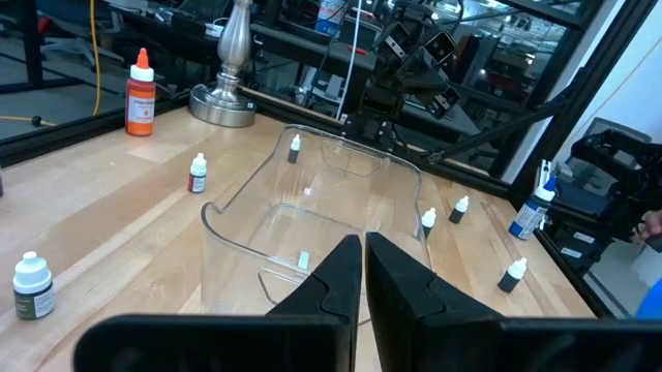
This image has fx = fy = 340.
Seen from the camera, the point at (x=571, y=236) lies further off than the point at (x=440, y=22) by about 4 inches.
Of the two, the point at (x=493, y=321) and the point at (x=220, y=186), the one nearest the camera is the point at (x=493, y=321).
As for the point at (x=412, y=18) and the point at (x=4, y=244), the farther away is the point at (x=412, y=18).
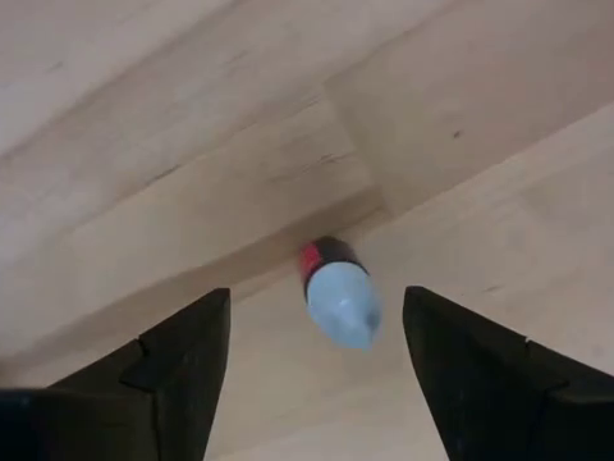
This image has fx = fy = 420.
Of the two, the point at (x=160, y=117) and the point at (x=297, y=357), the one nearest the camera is the point at (x=160, y=117).
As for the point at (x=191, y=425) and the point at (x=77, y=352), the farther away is the point at (x=77, y=352).
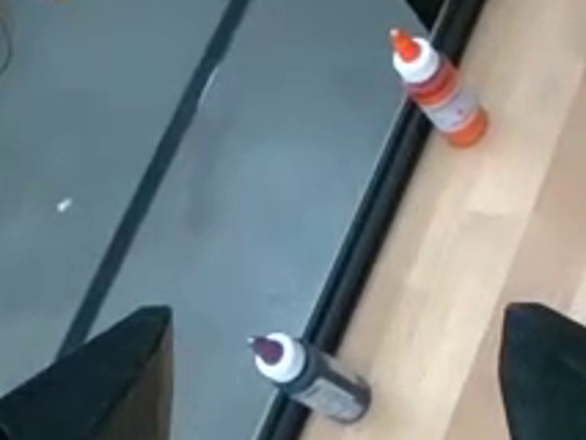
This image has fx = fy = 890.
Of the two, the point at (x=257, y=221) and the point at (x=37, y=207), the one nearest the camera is the point at (x=257, y=221).
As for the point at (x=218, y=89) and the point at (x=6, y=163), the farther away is the point at (x=6, y=163).
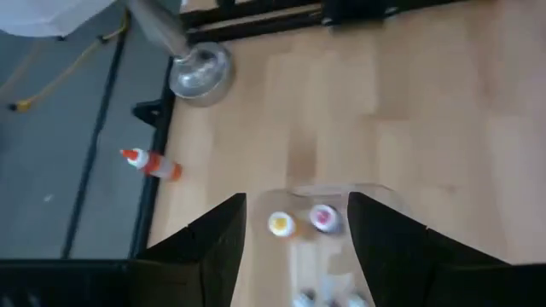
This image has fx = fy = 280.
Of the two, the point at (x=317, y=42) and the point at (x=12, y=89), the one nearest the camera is the point at (x=317, y=42).
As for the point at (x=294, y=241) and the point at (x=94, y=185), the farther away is the point at (x=94, y=185).
